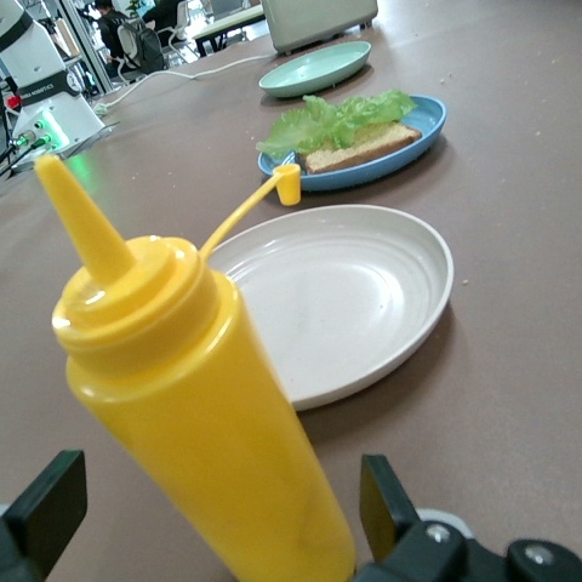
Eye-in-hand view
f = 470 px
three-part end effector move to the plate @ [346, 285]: right: 0.072 m, up: 0.046 m, forward: 0.165 m
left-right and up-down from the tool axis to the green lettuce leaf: right: 0.071 m, up: 0.198 m
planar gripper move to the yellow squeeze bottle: left: 0.009 m, up: 0.052 m
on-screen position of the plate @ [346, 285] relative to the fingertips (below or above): above
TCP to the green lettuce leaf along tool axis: 0.373 m
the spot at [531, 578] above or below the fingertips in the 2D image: below
